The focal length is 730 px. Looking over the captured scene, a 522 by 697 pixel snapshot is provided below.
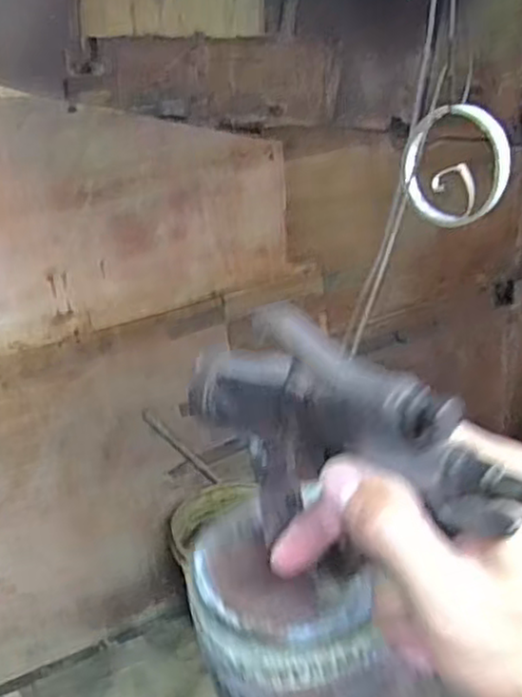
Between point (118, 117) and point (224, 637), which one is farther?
point (118, 117)

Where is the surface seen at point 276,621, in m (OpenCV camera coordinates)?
(0.006, 0.113, 0.294)

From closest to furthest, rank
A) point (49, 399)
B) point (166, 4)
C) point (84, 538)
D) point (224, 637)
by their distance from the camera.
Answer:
point (224, 637), point (166, 4), point (49, 399), point (84, 538)

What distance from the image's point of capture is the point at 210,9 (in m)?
1.588

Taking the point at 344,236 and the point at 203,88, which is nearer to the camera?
the point at 203,88

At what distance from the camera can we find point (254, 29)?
1628 millimetres

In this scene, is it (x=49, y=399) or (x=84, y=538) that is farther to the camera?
(x=84, y=538)

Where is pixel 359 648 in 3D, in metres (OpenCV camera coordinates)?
(0.041, 0.124, 0.296)

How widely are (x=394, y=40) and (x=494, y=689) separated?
178.2cm

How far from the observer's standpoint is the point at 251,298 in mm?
1896

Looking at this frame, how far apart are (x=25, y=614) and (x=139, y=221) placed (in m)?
1.089

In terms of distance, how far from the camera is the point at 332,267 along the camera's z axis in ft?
6.496

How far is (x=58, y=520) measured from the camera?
1883 mm

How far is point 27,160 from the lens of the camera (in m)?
1.515

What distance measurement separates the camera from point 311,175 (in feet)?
6.077

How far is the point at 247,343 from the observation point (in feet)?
6.220

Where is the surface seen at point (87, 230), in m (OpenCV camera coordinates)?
(-0.389, -0.262, 1.639)

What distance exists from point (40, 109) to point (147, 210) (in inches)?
12.53

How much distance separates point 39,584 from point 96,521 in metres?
0.228

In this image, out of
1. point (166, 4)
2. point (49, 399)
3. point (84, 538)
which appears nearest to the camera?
point (166, 4)

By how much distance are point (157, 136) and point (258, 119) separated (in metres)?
0.241

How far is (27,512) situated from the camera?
182.9 cm

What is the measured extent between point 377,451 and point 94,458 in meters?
1.708
